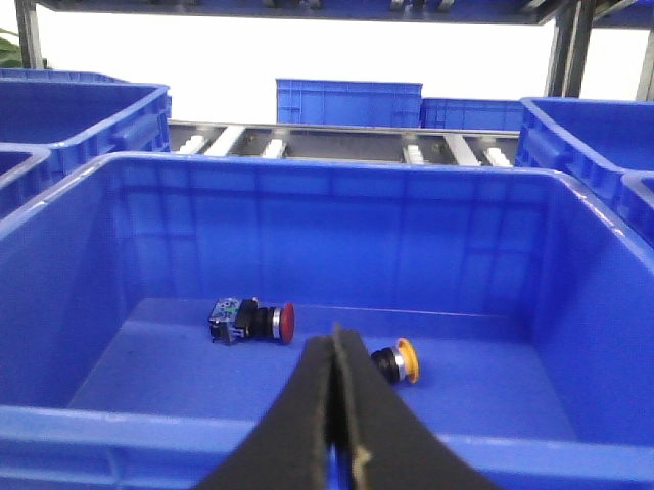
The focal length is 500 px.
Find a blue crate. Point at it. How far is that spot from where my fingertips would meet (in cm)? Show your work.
Where the fingertips would meet: pixel (336, 371), depth ≈ 11.7 cm
Blue crate: pixel (305, 101), depth ≈ 149.5 cm
Ahead = object depth - fingertip depth = 149.5 - 11.7 = 137.8 cm
Right of the fingertips ≈ -5.9 cm
Down from the fingertips ≈ -42.3 cm
Total distance = sqrt(ahead^2 + right^2 + down^2) = sqrt(137.8^2 + (-5.9)^2 + (-42.3)^2) = 144.3 cm
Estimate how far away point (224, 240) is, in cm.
50.3
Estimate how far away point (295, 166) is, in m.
0.46
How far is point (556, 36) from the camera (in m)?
1.86
